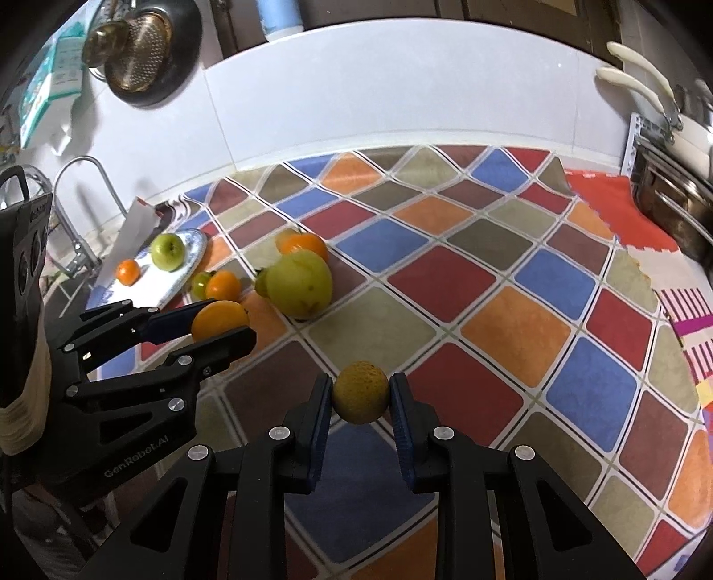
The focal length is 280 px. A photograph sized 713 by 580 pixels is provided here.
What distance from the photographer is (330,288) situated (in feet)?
0.644

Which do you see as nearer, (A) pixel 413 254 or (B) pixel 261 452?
(B) pixel 261 452

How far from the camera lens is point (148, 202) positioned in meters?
0.432

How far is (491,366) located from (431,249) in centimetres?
12.7

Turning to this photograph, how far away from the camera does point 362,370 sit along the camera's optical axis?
111 mm

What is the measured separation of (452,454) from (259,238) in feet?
1.021

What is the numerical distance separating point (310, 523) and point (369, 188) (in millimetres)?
370

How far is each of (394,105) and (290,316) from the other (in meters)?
0.339

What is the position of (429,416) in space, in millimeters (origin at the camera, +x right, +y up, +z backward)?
(23, -37, -85)

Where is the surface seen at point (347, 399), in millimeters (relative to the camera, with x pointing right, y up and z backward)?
(-5, -37, -104)

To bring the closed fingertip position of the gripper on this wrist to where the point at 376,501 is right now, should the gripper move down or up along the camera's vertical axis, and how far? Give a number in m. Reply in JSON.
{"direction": "down", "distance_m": 0.067}

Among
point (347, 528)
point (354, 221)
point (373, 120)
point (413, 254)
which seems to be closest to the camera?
point (347, 528)

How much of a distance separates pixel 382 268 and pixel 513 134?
1.110ft

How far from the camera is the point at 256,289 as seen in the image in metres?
0.225

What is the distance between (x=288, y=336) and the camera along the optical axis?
20.3 cm

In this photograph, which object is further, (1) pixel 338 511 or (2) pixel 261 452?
(1) pixel 338 511

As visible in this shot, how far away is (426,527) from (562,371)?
0.432ft

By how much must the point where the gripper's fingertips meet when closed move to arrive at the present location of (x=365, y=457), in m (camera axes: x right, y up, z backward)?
(0.002, -0.048, -0.009)

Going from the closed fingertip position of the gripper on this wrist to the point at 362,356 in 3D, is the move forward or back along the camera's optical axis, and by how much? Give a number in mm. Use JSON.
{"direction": "forward", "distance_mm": 54}

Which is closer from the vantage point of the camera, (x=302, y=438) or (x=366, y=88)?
(x=302, y=438)

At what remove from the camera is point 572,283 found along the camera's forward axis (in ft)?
0.632

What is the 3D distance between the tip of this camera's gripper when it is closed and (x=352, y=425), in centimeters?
4.1

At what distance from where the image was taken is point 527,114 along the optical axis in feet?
0.951

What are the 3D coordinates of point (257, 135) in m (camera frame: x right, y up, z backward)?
(-0.167, 0.277, -0.359)

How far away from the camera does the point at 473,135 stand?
0.335 m

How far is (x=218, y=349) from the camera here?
0.428 feet

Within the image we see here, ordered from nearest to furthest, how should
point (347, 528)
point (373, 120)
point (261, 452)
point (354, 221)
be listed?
point (261, 452)
point (347, 528)
point (354, 221)
point (373, 120)
